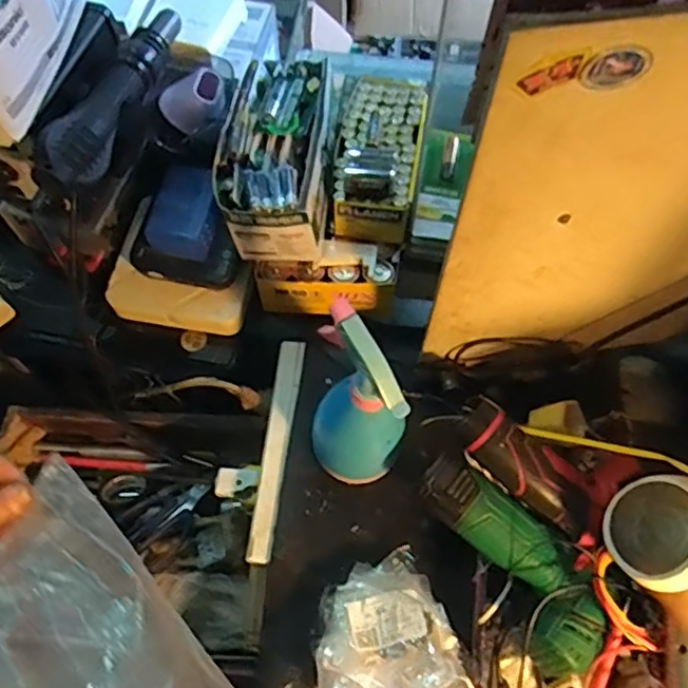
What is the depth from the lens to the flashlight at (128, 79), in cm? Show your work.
Edges: (180, 17), (37, 166)
Real size across the view ~ 17.8 cm
Apparent size = sqrt((180 - 37)**2 + (166 - 17)**2) = 207 px
Focal length ~ 630 px
Depth = focal length * real size / apparent size = 630 * 17.8 / 207 = 54.2 cm
